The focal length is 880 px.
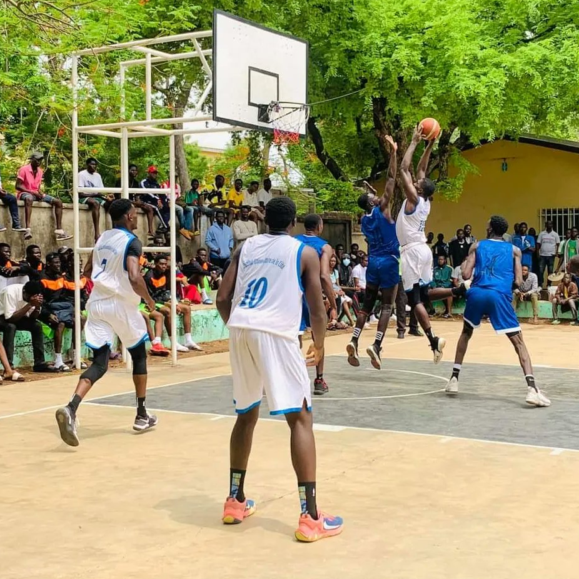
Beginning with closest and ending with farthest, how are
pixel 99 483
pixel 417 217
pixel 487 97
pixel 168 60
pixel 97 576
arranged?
pixel 97 576 → pixel 99 483 → pixel 417 217 → pixel 168 60 → pixel 487 97

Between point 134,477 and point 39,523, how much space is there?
45.2 inches

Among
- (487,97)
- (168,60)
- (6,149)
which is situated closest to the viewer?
(168,60)

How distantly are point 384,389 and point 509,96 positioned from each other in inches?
484

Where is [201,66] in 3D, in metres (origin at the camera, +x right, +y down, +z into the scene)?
(-2.17, -5.47, 21.68)

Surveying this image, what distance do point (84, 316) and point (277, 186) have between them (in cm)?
2435

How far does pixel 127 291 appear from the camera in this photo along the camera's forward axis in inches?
315

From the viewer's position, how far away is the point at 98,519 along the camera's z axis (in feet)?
17.6

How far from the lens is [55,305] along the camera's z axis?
496 inches

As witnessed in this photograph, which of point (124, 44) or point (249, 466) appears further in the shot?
point (124, 44)

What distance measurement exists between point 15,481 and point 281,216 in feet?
9.34

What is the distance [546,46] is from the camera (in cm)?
2045

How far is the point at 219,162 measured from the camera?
42982 mm

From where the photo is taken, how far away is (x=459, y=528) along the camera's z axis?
5129 mm

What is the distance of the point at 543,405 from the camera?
9.03 metres

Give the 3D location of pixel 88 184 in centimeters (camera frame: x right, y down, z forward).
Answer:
(-383, -199, 1681)

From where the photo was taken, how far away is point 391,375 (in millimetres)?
11473

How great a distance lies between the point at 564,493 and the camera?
589cm

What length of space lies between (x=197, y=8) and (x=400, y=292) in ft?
22.0

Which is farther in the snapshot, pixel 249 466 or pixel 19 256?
pixel 19 256

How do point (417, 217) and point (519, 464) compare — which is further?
point (417, 217)

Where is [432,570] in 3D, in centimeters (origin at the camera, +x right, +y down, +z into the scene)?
(72, 141, 442)

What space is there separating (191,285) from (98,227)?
214 cm
